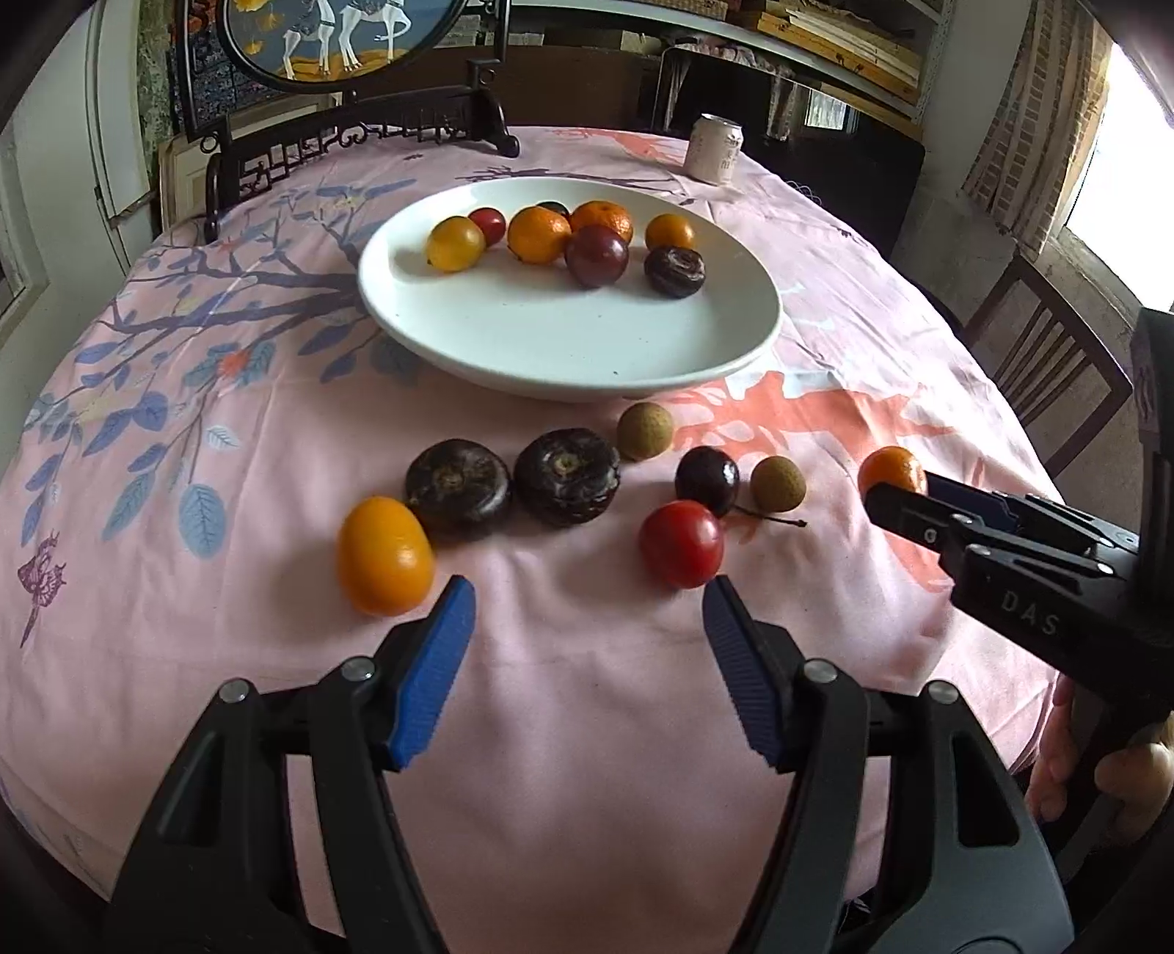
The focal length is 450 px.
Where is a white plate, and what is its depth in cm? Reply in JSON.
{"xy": [511, 326], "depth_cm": 23.6}
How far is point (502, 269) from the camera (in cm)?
26.8
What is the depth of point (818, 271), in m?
0.356
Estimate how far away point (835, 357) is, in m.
0.276
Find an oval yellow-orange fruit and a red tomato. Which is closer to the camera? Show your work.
Oval yellow-orange fruit: at (385, 564), depth ≈ 12.7 cm
Red tomato: at (682, 544), depth ≈ 15.2 cm
Comparison: 12.7 < 15.2
Closer: oval yellow-orange fruit
